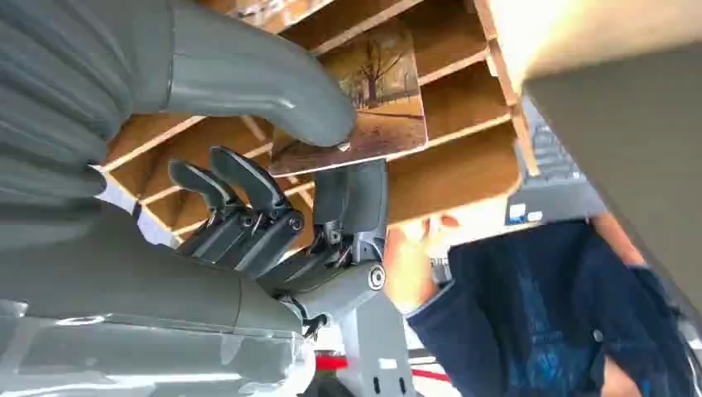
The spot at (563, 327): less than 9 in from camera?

No

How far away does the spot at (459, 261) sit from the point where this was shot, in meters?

Approx. 0.646 m

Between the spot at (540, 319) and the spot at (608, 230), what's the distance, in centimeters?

Approx. 21.1 cm

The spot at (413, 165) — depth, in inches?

Approx. 8.5 in

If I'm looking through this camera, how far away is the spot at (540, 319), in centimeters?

Approx. 56.1 cm

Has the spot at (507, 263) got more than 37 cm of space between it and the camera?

Yes

